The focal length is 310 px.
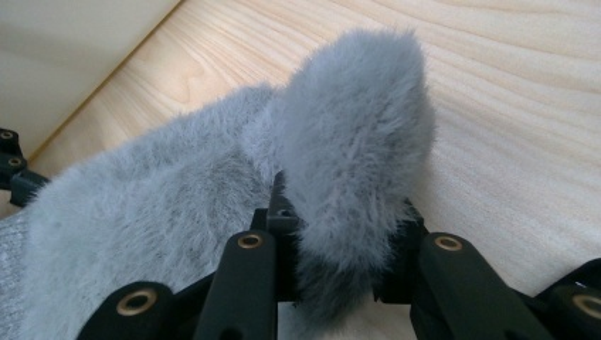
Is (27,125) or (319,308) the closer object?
(319,308)

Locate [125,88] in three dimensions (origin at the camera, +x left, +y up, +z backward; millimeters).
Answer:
(142, 66, -250)

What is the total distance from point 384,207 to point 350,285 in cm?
2.2

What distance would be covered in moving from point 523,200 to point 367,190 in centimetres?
7.6

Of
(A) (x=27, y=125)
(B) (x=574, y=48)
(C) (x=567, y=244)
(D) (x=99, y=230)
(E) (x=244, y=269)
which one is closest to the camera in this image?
(E) (x=244, y=269)

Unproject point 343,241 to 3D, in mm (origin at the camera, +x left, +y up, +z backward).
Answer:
(-11, -17, -75)

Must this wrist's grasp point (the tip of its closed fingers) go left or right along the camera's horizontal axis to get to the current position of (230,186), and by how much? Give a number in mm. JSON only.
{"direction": "left", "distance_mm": 39}

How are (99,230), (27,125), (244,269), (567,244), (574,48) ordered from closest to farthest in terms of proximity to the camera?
(244,269) < (567,244) < (574,48) < (99,230) < (27,125)

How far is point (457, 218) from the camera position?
119 millimetres

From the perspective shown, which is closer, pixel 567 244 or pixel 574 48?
pixel 567 244

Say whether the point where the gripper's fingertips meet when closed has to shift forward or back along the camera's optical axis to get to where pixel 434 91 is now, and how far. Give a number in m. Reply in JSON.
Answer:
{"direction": "forward", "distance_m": 0.031}

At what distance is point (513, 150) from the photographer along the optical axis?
0.395 ft

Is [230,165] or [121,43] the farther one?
[121,43]

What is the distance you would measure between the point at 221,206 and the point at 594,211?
0.135 m

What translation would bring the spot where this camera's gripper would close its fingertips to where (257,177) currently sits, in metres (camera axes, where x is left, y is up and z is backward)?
(0.027, 0.003, -0.017)

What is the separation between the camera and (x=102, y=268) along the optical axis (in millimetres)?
138

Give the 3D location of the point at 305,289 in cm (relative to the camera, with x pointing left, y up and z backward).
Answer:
(-0.1, -3.1, -7.9)

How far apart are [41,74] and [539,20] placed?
12.16 inches

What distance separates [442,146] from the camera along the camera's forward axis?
132 mm

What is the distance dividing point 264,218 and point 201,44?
0.190m

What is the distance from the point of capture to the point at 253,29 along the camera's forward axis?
0.709 feet

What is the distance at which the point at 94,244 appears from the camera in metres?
0.149

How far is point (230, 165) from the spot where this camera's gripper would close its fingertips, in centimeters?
5.5

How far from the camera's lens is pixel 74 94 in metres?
0.248

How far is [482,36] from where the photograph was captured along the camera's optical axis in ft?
0.478

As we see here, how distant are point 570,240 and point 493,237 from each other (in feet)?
0.072

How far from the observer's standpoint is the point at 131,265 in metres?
0.132
